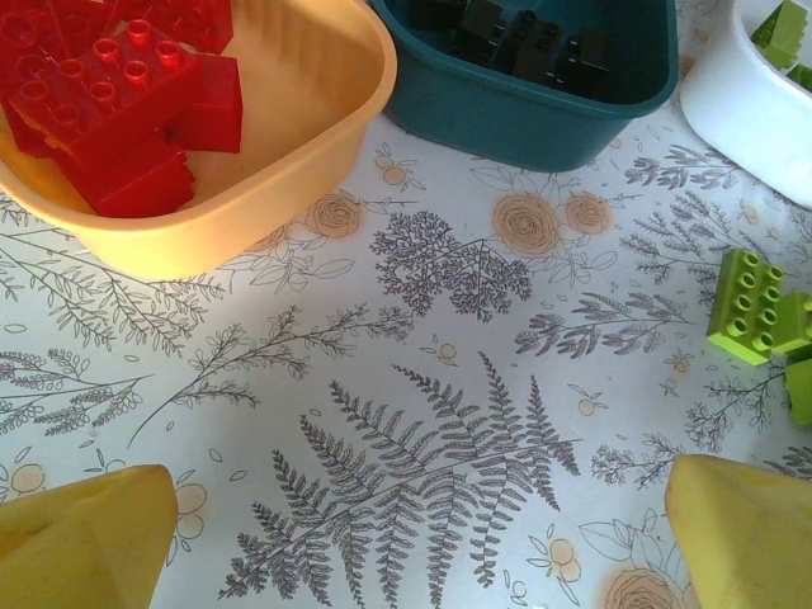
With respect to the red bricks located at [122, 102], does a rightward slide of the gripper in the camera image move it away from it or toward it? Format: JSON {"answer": "away from it"}
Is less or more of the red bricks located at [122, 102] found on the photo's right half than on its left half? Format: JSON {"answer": "less"}
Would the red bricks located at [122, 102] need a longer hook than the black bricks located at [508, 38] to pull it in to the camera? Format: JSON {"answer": "no"}
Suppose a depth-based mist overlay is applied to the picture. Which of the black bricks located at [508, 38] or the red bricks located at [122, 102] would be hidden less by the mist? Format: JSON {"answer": "the red bricks"}
